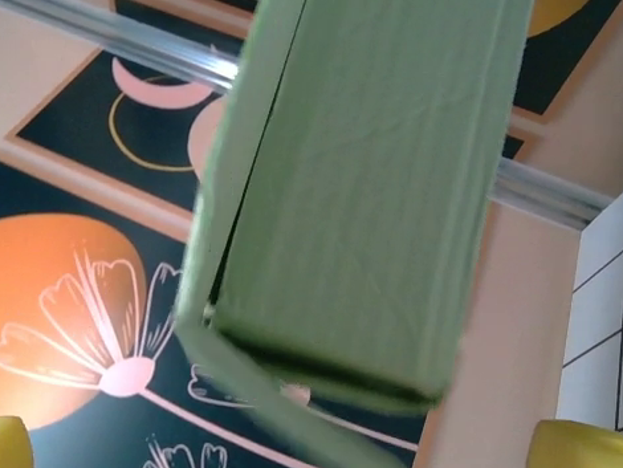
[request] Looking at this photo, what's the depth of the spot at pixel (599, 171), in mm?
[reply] 685mm
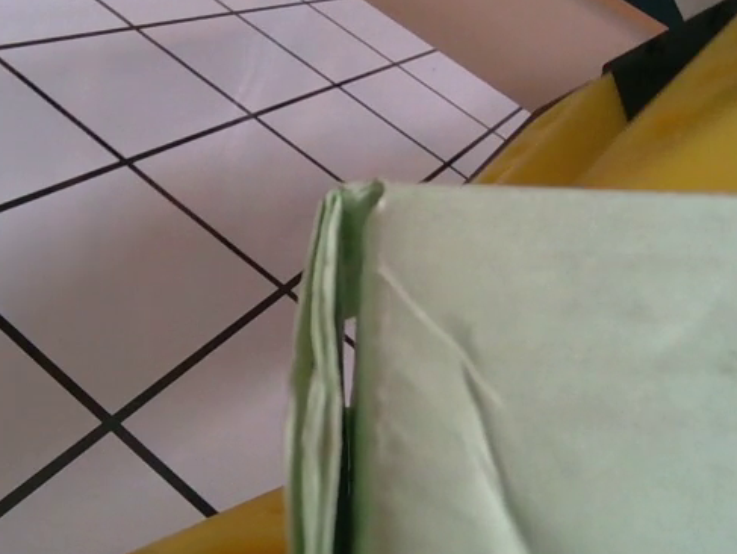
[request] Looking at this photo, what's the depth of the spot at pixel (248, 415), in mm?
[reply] 214mm
